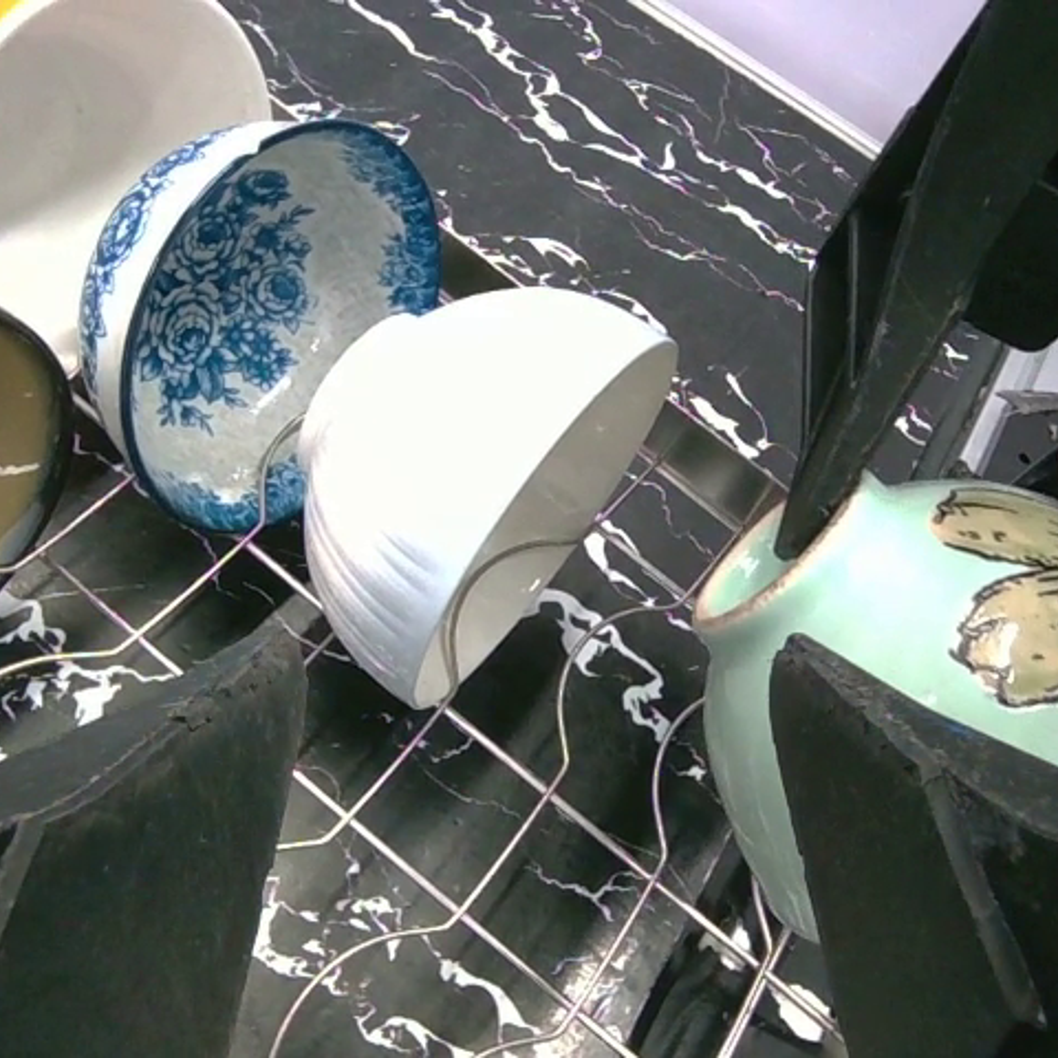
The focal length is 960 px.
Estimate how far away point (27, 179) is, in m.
0.26
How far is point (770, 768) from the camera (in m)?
0.20
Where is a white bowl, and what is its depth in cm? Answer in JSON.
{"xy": [492, 397], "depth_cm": 20.8}
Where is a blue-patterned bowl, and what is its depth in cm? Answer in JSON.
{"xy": [265, 252], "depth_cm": 28.5}
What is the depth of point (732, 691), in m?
0.20
